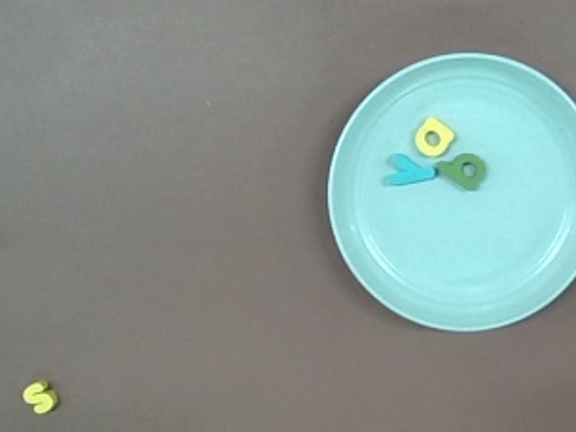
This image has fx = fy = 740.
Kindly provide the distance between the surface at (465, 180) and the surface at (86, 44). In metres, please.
0.29 m.

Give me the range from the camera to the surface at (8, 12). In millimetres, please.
585 mm.

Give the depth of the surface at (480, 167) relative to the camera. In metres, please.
0.53 m.

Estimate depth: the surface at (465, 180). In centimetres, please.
53 cm.

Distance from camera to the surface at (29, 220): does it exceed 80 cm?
Nope.

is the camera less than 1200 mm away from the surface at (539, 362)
Yep.

